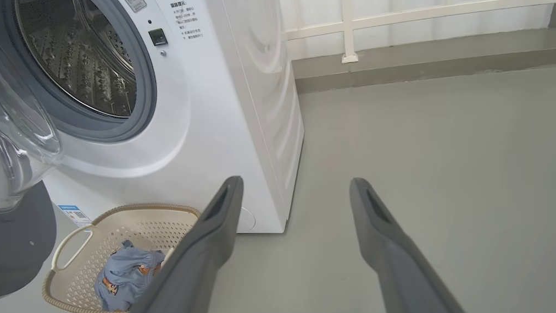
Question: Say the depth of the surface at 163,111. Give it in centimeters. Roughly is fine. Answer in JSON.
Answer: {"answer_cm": 46}

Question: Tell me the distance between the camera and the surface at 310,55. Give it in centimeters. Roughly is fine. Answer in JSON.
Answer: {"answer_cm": 122}

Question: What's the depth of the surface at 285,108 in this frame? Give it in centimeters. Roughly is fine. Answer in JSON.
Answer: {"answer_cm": 67}

